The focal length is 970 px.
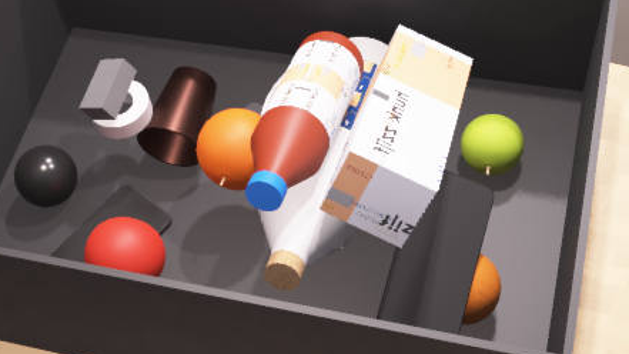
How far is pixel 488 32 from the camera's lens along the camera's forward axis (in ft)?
3.254

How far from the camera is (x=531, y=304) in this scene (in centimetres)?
91.4

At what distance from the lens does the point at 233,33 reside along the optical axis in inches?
43.03

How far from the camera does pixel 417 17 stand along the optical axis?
3.277ft

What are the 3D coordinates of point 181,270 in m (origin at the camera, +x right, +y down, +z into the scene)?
(-0.133, 0.094, 0.968)

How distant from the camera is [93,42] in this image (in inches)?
44.92

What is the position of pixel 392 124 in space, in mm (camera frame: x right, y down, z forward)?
(61, -41, 769)

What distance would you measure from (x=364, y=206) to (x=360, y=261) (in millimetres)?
208

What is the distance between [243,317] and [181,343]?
0.110 metres

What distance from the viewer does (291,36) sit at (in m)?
1.073

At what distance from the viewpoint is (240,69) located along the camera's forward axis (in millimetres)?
1097

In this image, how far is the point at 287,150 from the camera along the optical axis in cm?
75.9

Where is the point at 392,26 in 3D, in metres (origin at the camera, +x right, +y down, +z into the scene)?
(0.081, -0.156, 1.019)

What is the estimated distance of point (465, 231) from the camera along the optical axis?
856 millimetres

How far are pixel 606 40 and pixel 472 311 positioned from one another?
10.05 inches
